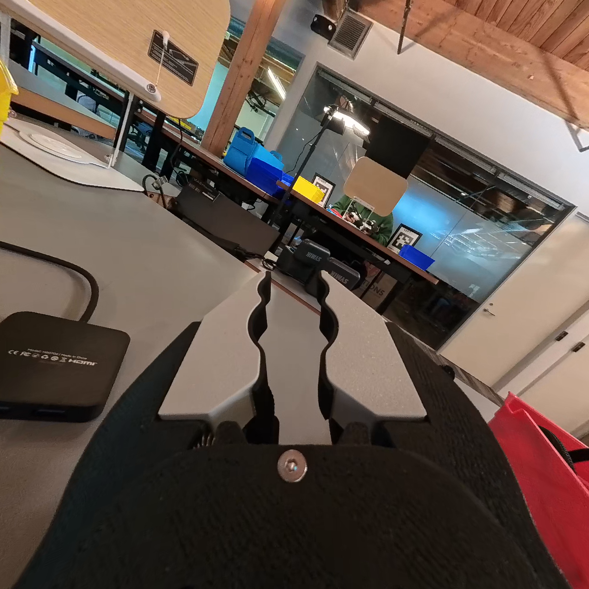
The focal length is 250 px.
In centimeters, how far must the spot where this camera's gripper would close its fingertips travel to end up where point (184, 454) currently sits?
11.4

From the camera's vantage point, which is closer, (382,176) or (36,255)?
(36,255)

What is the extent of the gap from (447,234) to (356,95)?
2.29 meters

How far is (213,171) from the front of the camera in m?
1.99

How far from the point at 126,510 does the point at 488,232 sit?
4.24m

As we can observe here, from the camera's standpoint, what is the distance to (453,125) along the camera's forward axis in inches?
121.32

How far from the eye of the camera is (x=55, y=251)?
22.1cm

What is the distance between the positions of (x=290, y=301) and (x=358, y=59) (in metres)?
4.20

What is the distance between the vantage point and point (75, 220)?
280 millimetres

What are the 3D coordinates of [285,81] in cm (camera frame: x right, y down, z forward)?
(-12.9, -314.4, 364.7)

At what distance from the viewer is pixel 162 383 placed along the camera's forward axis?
7.1 centimetres

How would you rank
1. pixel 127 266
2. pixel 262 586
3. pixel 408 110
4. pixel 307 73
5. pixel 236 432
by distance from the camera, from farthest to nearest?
pixel 307 73
pixel 408 110
pixel 127 266
pixel 236 432
pixel 262 586

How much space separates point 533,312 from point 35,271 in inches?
182.99

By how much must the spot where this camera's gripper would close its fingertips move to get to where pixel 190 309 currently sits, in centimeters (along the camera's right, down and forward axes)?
(-10.7, 2.9, 10.1)

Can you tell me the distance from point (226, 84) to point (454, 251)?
133.66 inches

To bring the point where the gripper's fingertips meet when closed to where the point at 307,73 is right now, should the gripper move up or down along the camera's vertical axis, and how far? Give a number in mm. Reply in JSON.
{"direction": "up", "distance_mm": 3009}

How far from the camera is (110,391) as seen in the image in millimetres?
148

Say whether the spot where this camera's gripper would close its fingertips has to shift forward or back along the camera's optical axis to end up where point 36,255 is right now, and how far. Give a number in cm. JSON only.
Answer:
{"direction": "forward", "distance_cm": 4.6}

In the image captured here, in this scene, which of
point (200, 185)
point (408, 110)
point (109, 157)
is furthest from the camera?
point (408, 110)

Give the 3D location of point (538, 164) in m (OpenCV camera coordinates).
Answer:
(2.915, -1.546, 2.948)

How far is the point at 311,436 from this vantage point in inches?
7.85

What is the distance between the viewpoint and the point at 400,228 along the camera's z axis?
2425 mm

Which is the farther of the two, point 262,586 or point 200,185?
point 200,185

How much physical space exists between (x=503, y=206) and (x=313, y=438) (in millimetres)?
4217

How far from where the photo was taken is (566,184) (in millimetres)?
2924

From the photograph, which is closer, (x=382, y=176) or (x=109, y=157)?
(x=109, y=157)

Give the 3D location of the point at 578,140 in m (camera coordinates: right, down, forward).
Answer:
(3.217, -1.745, 2.803)
